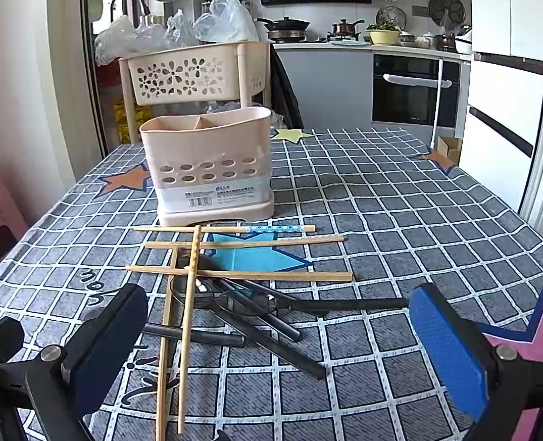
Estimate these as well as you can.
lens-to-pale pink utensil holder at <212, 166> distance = 34.9 cm
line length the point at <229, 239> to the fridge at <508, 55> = 119.6 cm
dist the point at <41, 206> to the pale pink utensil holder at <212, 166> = 90.2 cm
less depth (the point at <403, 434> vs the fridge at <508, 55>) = the point at <403, 434>
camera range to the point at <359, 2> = 184.4 cm
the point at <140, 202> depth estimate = 45.3 cm
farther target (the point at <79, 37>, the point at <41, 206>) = the point at <41, 206>
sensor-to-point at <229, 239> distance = 36.1 cm
